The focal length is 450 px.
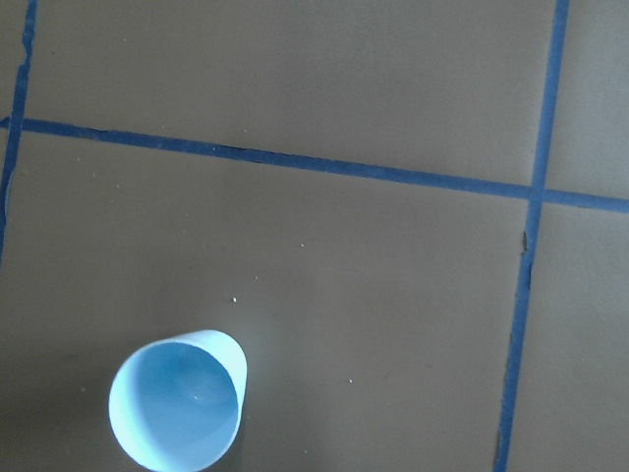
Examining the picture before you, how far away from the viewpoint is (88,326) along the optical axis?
0.346 meters

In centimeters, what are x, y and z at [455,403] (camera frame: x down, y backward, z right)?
(12.7, -34.1, 10.5)

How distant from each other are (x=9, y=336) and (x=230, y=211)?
0.639 ft

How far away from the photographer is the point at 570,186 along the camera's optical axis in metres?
0.340

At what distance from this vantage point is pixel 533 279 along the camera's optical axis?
0.340m

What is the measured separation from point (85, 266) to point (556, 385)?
14.41 inches

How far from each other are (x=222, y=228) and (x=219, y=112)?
8.8 cm

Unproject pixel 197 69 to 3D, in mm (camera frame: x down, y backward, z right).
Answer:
(-125, -344, -90)

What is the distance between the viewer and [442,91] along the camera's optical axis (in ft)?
1.119

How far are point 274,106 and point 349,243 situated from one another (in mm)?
118

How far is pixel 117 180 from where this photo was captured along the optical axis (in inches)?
13.60

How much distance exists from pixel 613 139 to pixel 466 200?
0.119 meters

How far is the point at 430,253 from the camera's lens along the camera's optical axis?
34.2 centimetres

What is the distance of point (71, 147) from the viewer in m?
0.346

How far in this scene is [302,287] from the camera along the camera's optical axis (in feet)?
1.126

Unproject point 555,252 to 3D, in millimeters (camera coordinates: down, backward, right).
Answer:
(13, -340, 180)

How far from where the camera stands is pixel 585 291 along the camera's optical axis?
0.339 meters

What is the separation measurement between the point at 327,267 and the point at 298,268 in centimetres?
2.2
